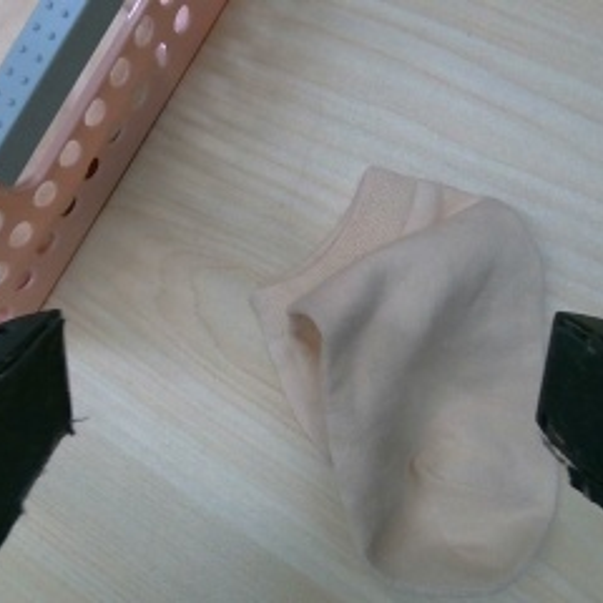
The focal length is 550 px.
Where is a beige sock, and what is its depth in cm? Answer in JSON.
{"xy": [405, 332], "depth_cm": 15.5}
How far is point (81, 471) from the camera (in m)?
0.201
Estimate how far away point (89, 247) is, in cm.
20.9
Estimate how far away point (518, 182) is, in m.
0.182
